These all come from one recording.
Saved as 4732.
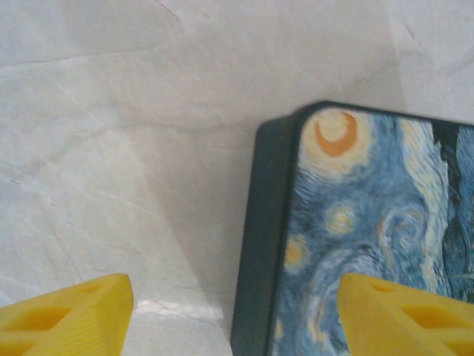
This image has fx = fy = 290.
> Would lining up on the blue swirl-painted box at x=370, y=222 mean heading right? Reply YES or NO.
YES
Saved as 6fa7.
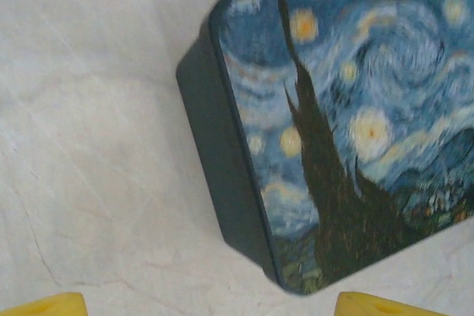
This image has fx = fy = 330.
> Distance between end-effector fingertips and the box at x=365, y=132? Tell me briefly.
Around 10.4 cm, I'd say.
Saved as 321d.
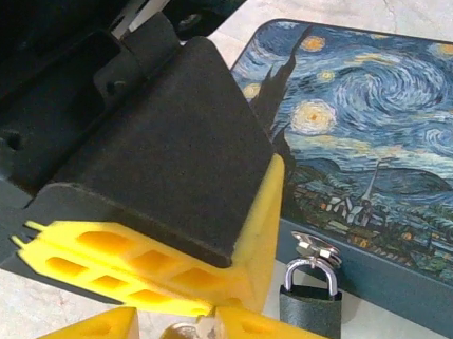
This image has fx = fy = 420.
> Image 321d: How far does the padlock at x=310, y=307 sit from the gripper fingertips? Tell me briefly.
approx 14.6 cm
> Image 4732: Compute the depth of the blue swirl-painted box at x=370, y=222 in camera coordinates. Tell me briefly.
Estimated at 13.0 cm.
